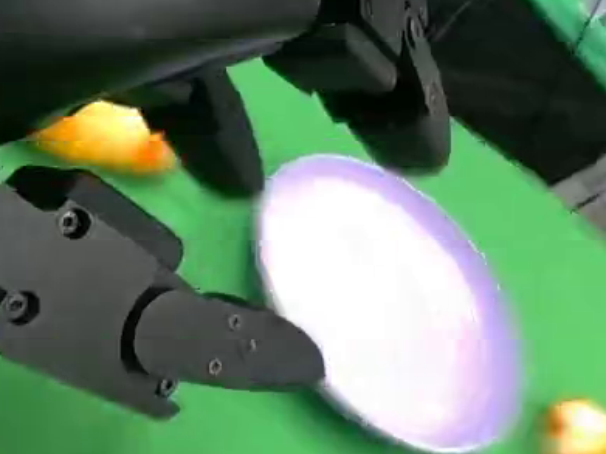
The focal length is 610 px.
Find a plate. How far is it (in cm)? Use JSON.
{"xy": [366, 264], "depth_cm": 38.9}
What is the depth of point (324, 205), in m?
0.396
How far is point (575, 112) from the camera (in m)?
1.000
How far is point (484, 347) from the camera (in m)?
0.401
